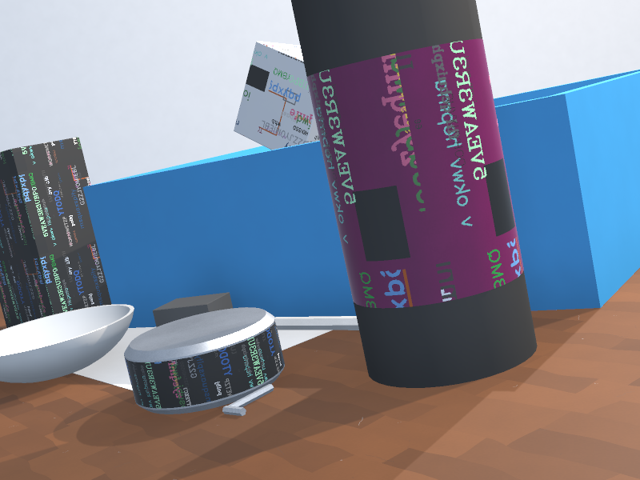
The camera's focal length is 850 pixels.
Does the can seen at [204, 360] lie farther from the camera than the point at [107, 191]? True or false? False.
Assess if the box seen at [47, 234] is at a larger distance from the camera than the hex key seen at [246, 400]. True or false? True.
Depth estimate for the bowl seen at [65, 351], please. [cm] 54.8 cm.
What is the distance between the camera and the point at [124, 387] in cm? 51.5 cm.
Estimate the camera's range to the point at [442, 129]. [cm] 38.3 cm.
